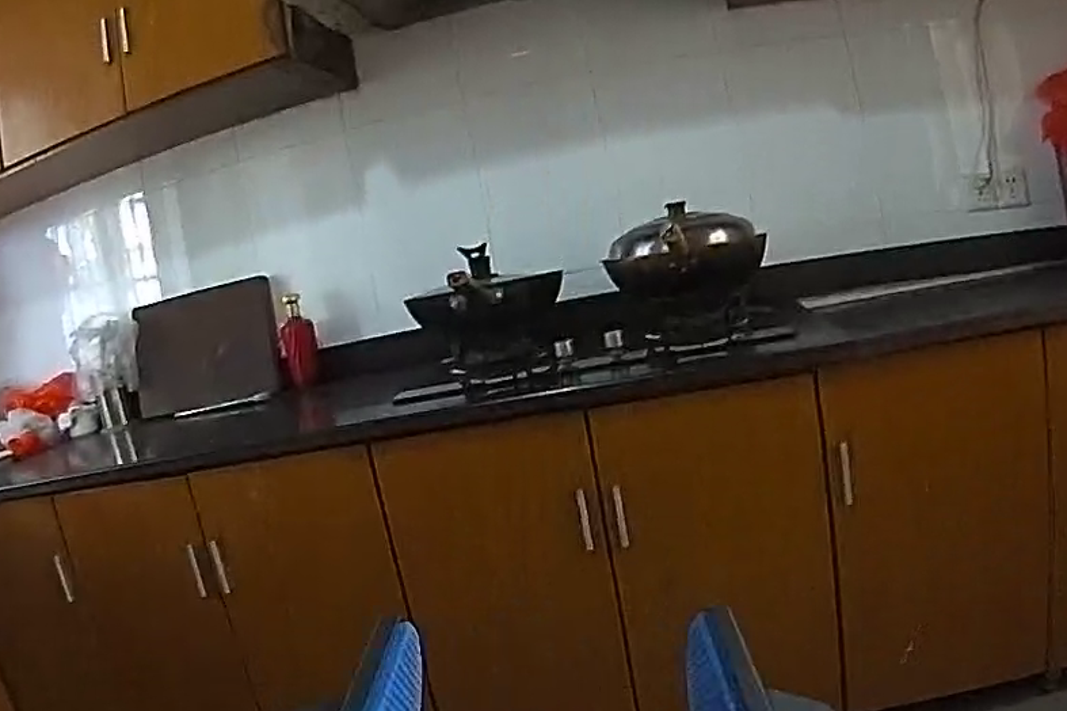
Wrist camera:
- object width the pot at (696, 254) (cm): 16.9
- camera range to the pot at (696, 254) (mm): 1480
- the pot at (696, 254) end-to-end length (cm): 26.3
